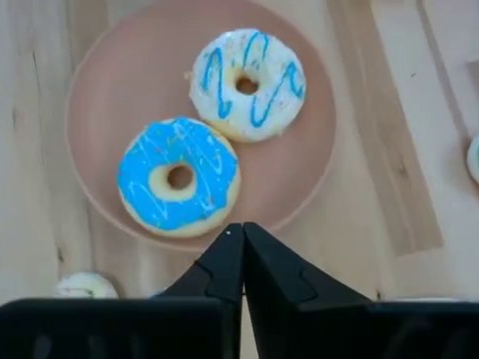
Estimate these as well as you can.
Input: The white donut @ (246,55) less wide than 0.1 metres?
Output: yes
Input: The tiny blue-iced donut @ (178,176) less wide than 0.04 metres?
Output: no
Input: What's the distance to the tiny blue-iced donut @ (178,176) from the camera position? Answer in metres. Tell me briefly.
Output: About 0.214 metres from the camera.
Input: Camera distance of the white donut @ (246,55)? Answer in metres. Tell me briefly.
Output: The white donut @ (246,55) sits about 0.218 metres away.
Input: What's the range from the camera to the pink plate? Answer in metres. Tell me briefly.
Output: I'd estimate 0.247 metres.
